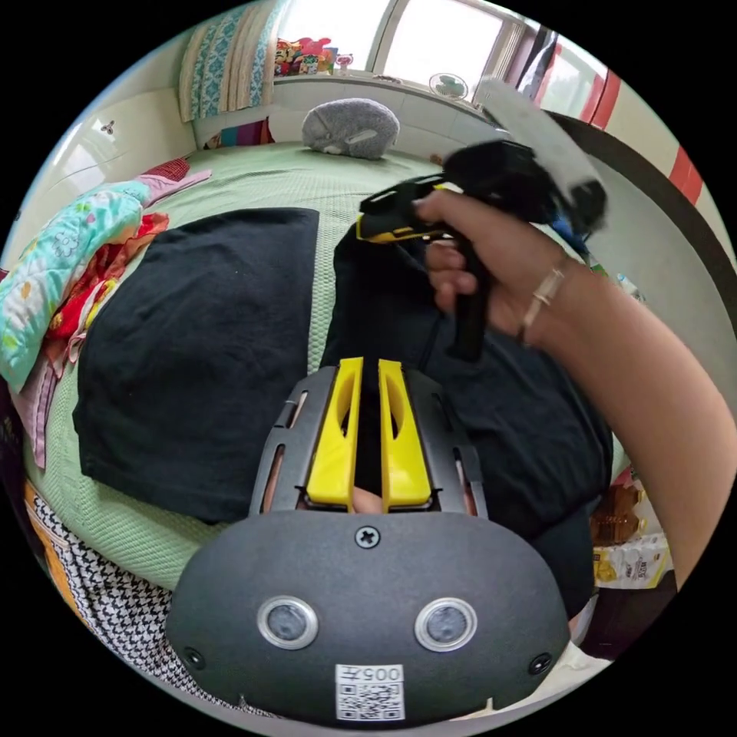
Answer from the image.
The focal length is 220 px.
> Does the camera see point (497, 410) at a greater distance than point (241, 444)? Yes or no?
Yes.
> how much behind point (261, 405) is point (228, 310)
30 mm.
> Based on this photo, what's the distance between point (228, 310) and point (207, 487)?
180 mm.
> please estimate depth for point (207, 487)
133 mm.
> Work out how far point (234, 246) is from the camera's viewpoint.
242 mm.
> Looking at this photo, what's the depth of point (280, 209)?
283 mm.
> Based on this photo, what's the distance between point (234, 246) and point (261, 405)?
243 mm.
